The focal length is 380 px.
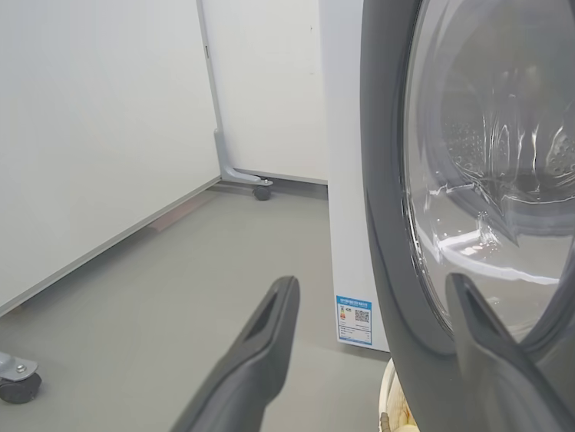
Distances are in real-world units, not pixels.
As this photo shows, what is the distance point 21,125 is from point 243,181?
28.03 inches

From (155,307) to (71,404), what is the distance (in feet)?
0.876

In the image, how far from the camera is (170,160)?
126.7 centimetres

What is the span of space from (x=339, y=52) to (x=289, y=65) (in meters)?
0.795

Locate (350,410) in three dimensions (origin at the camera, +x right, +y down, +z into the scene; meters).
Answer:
(0.102, 0.330, 0.606)

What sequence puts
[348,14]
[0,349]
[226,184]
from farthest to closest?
[226,184] → [0,349] → [348,14]

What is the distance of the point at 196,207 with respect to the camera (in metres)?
1.443

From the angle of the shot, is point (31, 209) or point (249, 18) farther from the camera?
point (249, 18)

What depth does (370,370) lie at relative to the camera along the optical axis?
67.5cm

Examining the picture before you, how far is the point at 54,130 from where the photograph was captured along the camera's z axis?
3.138ft

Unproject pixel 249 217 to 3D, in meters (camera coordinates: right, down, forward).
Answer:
(-0.126, 0.011, 1.325)

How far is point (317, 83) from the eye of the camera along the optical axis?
3.981 ft

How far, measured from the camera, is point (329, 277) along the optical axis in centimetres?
96.5

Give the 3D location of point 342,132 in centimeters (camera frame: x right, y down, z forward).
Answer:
(7.5, -11.3, 52.2)

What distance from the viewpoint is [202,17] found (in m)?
1.282

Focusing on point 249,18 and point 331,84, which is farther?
point 249,18

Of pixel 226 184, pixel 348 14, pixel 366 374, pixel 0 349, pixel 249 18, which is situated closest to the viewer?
pixel 348 14

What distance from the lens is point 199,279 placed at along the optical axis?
102.1 centimetres

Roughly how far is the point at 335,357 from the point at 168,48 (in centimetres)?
98.9

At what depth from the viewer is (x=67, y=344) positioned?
2.783 feet

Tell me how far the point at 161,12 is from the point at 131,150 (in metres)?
0.390

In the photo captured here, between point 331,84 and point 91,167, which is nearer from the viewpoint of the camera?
point 331,84

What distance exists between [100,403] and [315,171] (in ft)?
3.050
